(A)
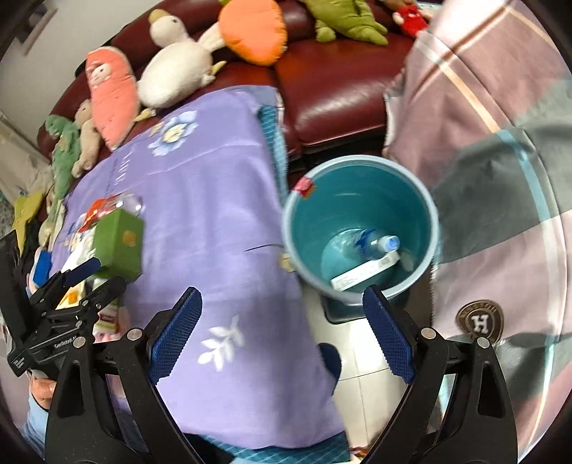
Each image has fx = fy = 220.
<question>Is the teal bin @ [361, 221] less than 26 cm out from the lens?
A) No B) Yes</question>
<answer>A</answer>
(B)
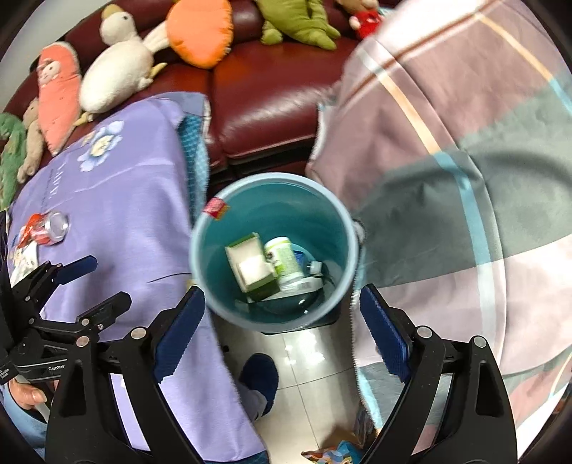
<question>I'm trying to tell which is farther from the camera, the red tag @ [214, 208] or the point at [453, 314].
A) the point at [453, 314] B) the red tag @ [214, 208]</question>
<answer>B</answer>
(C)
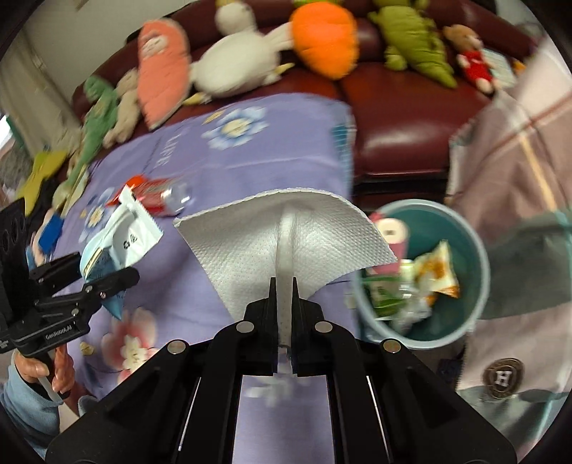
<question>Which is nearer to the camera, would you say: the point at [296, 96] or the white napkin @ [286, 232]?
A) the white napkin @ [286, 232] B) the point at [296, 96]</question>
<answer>A</answer>
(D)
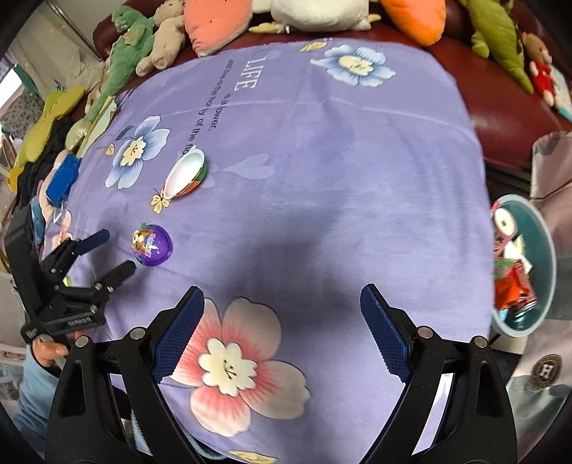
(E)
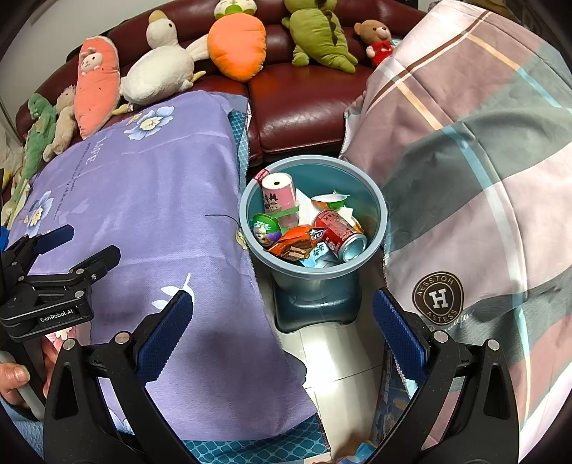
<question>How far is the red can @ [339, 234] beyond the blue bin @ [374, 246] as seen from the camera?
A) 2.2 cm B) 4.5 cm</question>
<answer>B</answer>
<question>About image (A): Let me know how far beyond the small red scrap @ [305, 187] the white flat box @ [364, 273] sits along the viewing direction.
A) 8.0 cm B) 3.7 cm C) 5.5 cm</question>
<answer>A</answer>
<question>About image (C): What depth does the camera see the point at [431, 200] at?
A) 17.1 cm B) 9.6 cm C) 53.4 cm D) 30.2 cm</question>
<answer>C</answer>
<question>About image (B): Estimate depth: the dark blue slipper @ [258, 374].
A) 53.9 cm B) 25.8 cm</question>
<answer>A</answer>
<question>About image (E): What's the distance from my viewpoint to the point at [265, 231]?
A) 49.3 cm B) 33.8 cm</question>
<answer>B</answer>
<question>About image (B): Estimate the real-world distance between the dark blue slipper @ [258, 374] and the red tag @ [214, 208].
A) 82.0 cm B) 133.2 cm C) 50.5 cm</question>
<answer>C</answer>
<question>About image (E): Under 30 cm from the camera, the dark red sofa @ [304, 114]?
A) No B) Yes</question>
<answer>A</answer>
